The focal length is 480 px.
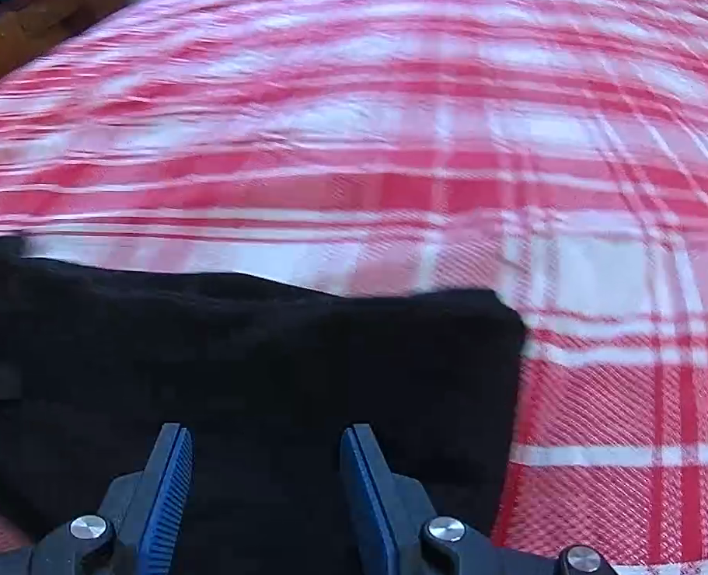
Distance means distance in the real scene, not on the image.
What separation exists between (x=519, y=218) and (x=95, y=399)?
210mm

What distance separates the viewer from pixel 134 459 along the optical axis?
159 millimetres

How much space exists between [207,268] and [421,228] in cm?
11.1

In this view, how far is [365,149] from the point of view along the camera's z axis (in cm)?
29.7

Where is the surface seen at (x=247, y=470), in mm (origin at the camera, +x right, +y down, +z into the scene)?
(-36, 65, 157)

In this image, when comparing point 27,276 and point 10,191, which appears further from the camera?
point 10,191

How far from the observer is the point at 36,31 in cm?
162.5

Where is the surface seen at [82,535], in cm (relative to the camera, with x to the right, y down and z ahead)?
(-4.4, 4.3, 6.3)

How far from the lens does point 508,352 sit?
6.37 inches

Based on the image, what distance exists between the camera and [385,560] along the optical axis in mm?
73

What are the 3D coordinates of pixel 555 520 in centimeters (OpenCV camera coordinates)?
(6.4, 6.8, 12.4)

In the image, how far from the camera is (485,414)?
5.77 inches

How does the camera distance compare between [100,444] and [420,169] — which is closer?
[100,444]

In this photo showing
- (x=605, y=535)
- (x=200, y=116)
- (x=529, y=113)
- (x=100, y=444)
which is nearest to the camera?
(x=605, y=535)

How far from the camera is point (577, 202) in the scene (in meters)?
0.223

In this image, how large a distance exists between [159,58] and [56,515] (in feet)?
1.945

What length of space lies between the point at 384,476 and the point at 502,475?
0.200ft

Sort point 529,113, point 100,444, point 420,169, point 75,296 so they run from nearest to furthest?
point 100,444
point 75,296
point 420,169
point 529,113

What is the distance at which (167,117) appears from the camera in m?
0.398

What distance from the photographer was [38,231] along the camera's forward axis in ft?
0.963

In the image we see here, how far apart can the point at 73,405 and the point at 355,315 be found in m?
0.129

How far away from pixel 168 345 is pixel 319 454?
81 mm
